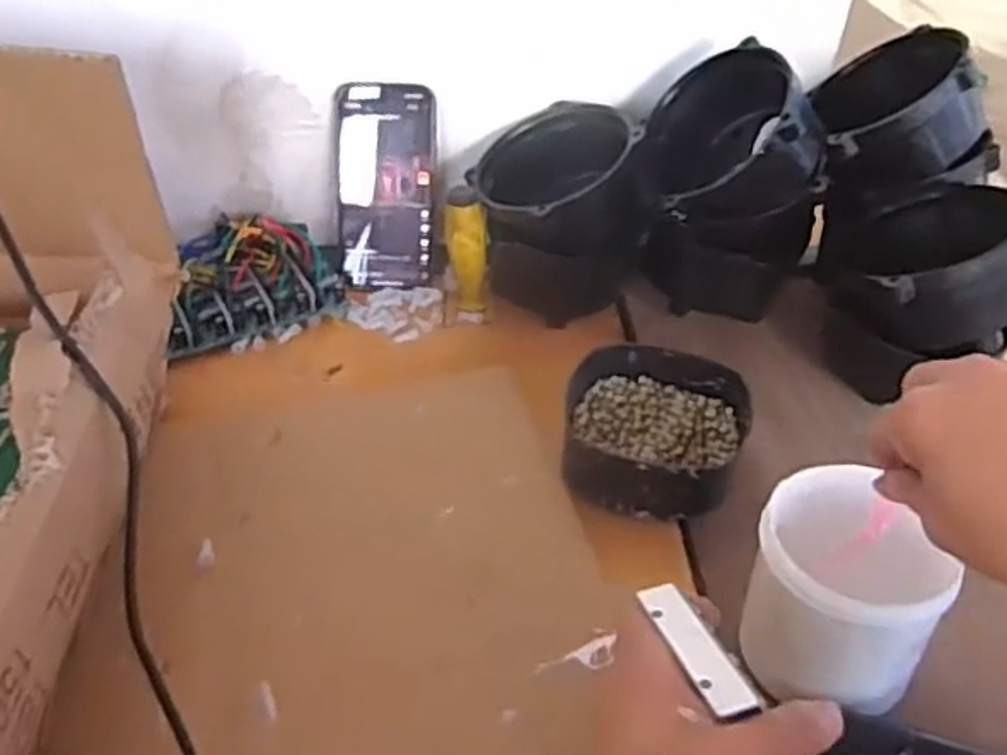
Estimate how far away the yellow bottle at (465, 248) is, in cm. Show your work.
Endpoints: (461, 184), (471, 314)
True size: about 10.3 cm
Apparent size = sqrt((471 - 461)^2 + (314 - 184)^2) = 130 px
Focal length: about 950 px
Distance = focal length * true size / apparent size = 950 * 10.3 / 130 = 75.3 cm
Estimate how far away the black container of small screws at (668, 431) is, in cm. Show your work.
Endpoints: (565, 431), (750, 431)
True size: about 12.3 cm
Apparent size = 750 - 565 = 185 px
Distance = focal length * true size / apparent size = 950 * 12.3 / 185 = 63.2 cm
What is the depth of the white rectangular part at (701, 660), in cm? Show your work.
Endpoints: (647, 588), (746, 717)
True size: about 7.1 cm
Apparent size = sqrt((746 - 647)^2 + (717 - 588)^2) = 163 px
Distance = focal length * true size / apparent size = 950 * 7.1 / 163 = 41.4 cm
